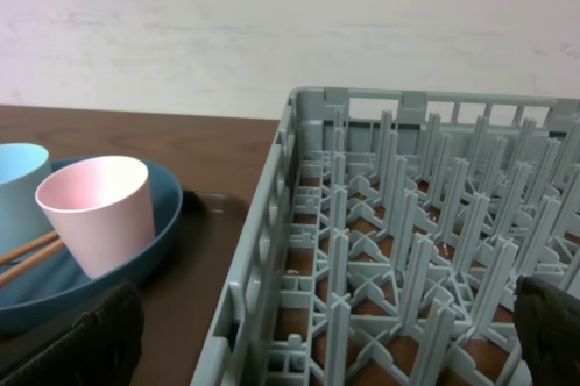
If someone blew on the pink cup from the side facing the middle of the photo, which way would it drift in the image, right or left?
Left.
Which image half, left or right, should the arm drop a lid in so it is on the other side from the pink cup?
Right.
